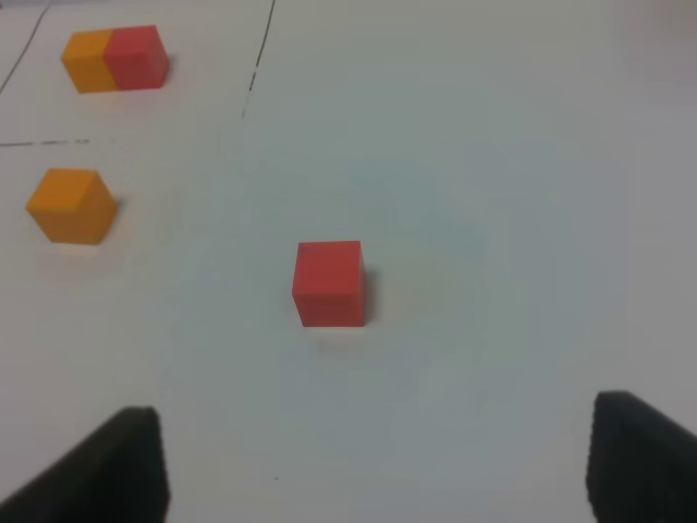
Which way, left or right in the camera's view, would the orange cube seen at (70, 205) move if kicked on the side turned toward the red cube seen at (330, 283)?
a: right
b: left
b
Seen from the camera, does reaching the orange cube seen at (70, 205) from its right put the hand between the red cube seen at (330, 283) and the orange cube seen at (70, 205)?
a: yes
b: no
a
